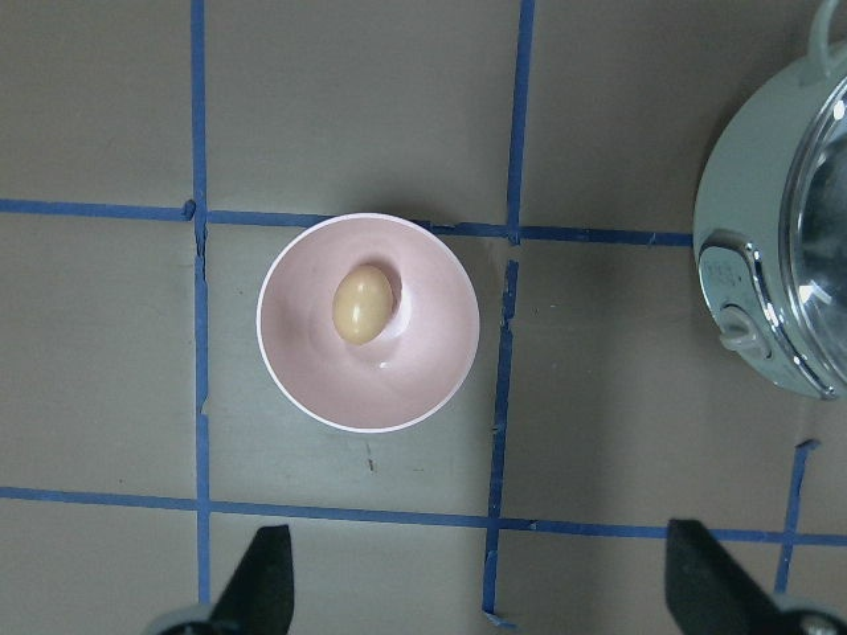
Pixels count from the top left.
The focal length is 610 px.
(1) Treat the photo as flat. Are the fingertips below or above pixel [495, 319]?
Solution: below
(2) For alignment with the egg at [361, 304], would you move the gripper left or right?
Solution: left
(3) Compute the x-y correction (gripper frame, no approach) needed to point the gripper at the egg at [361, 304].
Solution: left by 0.060 m and up by 0.037 m
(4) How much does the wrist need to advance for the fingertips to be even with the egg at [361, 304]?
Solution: 0.277 m
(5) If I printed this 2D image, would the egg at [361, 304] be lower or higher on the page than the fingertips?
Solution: higher
